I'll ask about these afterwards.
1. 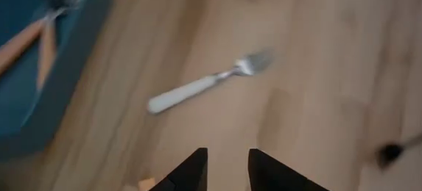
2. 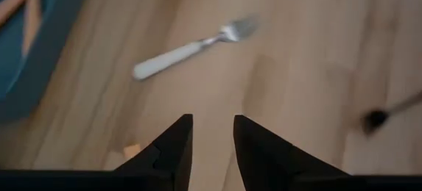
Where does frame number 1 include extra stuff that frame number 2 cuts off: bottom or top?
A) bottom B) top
B

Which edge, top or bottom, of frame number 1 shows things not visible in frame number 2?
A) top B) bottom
A

